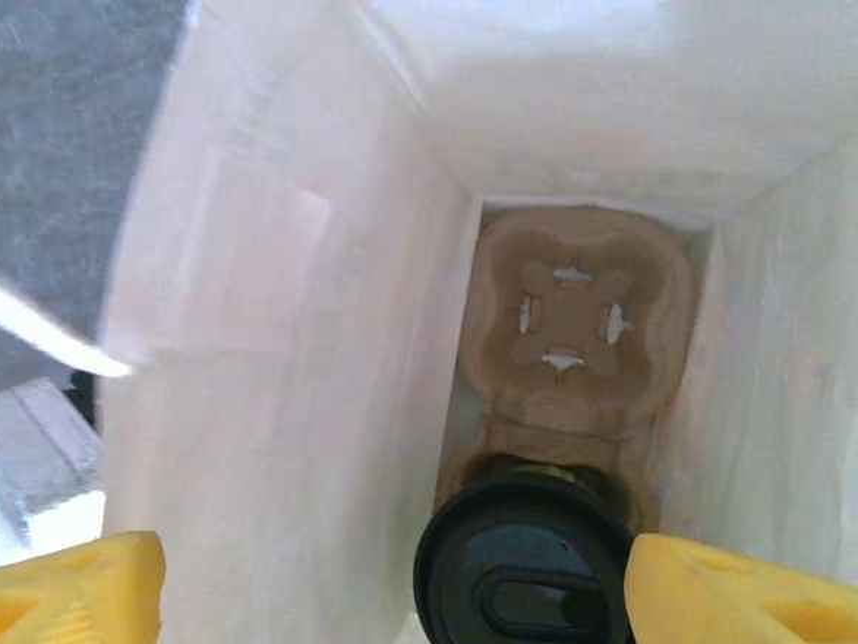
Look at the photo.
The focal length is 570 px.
Q1. If the robot must leave behind whichever item appears nearer the top of the photo, which of the brown cardboard carrier located at (580, 313) or the takeout coffee located at (529, 600) does it take?
1: the brown cardboard carrier
2: the takeout coffee
A1. 2

Q2. Suppose someone stood far beyond both objects, looking straight back toward the camera. Which would be nearer to them, the takeout coffee located at (529, 600) or the brown cardboard carrier located at (580, 313)?
1: the takeout coffee
2: the brown cardboard carrier
A2. 2

Q3. If a horizontal line swept up the image from its bottom edge, which would it touch first, the takeout coffee located at (529, 600) or the brown cardboard carrier located at (580, 313)?
1: the brown cardboard carrier
2: the takeout coffee
A3. 2

